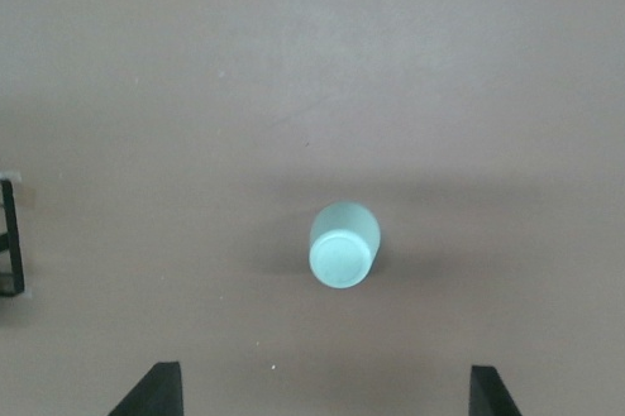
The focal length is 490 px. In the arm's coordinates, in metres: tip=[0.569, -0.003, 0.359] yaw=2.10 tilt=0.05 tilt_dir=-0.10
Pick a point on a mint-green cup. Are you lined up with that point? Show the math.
Mint-green cup: at (344, 232)
Spot straight below the gripper: (360, 202)
Offset right in the picture ≈ -0.012 m
Offset up in the picture ≈ -0.014 m
Picture right, in the arm's axes = (cos(yaw), sin(yaw)) = (cos(2.10), sin(2.10)) = (-0.505, 0.863)
Picture up, in the arm's axes = (-sin(yaw), cos(yaw)) = (-0.863, -0.505)
Move = offset right × picture right + offset up × picture up = -0.012 × (-0.505, 0.863) + (-0.014) × (-0.863, -0.505) = (0.018, -0.003) m
New position = tip + move = (0.569, -0.003) + (0.018, -0.003) = (0.587, -0.006) m
Length of the move = √(0.018² + (-0.003)²) = 0.018 m
Lined up (within 0.02 m)? 0.018 < 0.02, so yes
